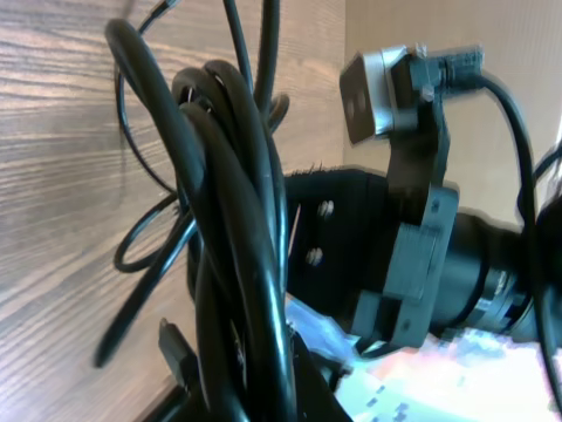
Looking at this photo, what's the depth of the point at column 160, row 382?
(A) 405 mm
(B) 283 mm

A

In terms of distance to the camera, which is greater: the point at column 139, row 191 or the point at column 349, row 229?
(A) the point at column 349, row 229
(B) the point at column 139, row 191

B

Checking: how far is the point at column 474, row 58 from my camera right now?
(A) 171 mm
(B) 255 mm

A

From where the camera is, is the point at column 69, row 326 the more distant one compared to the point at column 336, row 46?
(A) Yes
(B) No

B

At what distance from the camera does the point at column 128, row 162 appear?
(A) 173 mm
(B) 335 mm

B

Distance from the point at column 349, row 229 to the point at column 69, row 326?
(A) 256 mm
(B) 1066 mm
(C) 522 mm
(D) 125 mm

A

